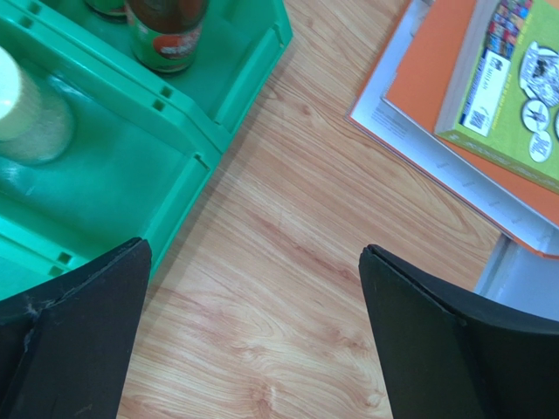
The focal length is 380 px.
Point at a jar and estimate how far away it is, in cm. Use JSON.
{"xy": [164, 21], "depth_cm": 22.8}
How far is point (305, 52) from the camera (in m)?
0.352
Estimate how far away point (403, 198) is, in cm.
38.0
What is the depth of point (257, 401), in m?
0.341
